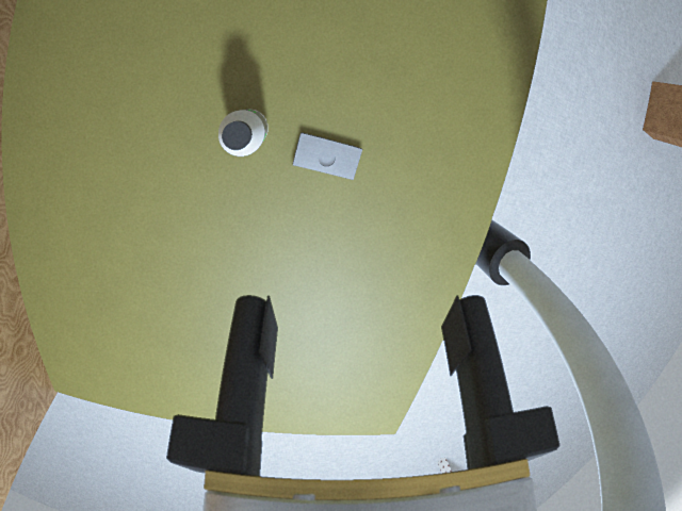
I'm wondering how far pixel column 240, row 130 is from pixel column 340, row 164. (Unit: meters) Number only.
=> 0.160
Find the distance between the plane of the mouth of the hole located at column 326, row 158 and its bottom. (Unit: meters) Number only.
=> 0.004
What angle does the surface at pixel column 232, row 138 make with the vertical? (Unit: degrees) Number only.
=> 90
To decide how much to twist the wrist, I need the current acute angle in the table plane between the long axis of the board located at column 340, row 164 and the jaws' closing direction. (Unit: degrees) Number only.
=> 16
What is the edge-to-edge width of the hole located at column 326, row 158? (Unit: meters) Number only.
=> 0.022
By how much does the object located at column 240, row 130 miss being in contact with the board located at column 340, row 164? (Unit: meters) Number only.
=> 0.042
